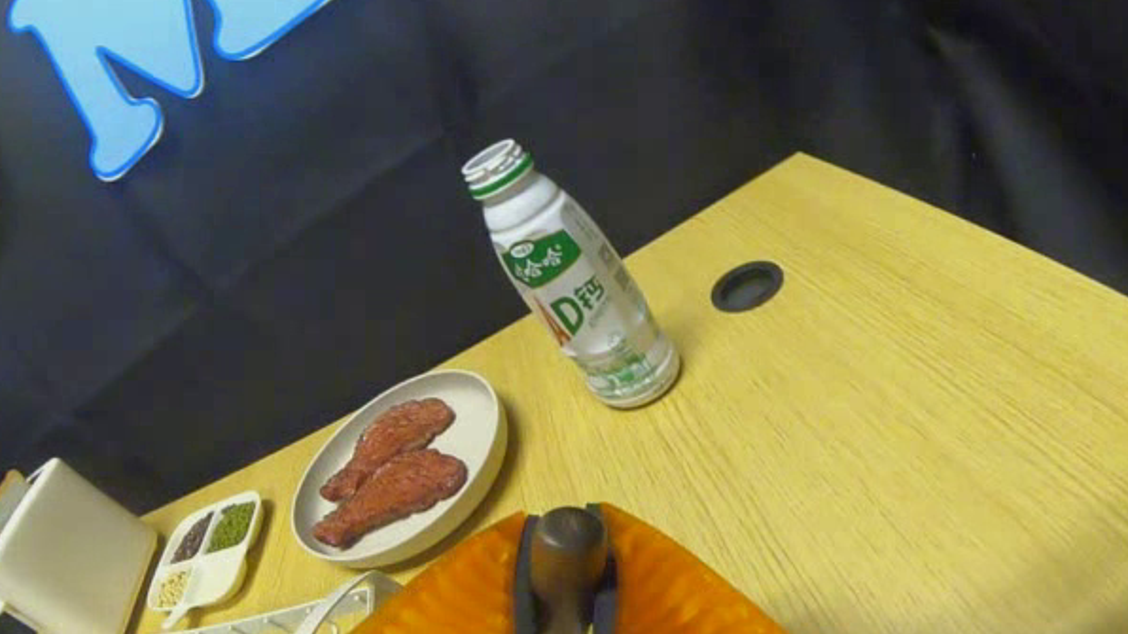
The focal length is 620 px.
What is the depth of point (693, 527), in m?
0.277
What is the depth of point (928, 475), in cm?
22.7
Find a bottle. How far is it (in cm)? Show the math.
Pixel: (576, 277)
Edges: (527, 305), (611, 244)
Size in pixels = √((611 − 527)² + (305 − 244)²) = 104 px
Actual size ≈ 6.0 cm
Distance from the camera = focal length × actual size ÷ size in pixels = 620 × 6.0 ÷ 104 = 35.8 cm
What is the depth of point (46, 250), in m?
0.534
